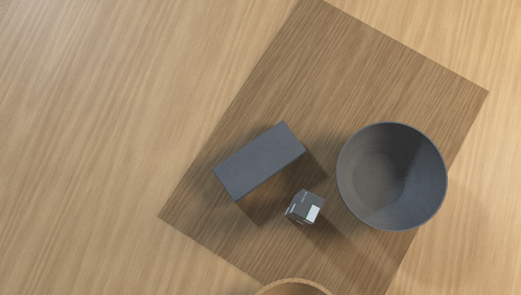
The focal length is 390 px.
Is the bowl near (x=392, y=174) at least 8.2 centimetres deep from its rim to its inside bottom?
Nope
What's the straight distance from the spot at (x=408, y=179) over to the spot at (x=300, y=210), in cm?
14.7
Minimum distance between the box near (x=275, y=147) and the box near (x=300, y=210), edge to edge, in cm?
2.9
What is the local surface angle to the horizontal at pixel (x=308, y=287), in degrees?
51
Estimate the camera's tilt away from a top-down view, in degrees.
11
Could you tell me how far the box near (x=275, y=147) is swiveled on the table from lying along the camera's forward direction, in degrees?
51
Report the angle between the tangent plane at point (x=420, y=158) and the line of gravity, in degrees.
34
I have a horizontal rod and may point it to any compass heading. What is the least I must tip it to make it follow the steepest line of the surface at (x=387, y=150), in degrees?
41
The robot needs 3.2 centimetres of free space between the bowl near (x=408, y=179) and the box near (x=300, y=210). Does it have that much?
Nope
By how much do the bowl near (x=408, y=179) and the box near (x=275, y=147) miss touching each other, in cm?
3.3
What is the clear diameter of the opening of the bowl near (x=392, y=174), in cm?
10.2
